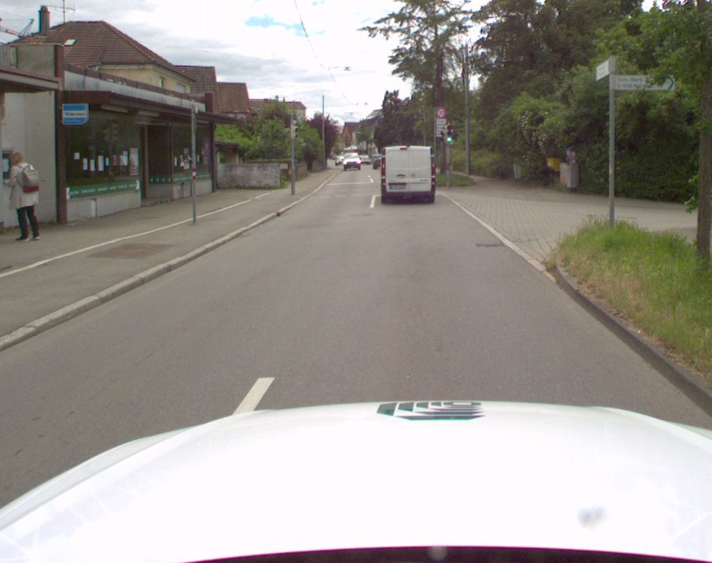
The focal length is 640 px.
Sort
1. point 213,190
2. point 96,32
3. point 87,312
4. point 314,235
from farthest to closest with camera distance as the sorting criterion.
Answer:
point 96,32
point 213,190
point 314,235
point 87,312

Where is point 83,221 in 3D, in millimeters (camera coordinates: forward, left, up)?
(17870, 7160, 1691)

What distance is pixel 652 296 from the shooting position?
5.62 m

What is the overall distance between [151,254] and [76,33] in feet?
118

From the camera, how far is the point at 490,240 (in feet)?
39.0

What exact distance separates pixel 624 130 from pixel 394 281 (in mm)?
18121

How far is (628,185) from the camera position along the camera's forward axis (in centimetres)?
2340

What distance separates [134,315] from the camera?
306 inches

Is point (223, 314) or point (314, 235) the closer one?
point (223, 314)

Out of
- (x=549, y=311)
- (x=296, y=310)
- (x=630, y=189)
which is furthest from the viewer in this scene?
(x=630, y=189)

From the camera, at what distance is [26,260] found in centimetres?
1127

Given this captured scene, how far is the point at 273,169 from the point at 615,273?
2722cm

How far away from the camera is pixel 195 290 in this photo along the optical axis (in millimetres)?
8961

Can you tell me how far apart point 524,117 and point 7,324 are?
2546 centimetres

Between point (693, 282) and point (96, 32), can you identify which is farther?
point (96, 32)

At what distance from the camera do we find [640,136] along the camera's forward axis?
73.8 ft

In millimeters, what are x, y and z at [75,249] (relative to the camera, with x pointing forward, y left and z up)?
(12327, 5034, 658)

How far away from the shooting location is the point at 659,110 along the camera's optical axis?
21.1 m

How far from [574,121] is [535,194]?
130 inches

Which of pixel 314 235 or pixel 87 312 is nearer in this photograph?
pixel 87 312

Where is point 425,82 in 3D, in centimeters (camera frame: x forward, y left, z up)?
(3584, -417, 1145)

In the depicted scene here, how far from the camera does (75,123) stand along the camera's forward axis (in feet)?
53.6

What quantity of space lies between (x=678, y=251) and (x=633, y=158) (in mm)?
17358
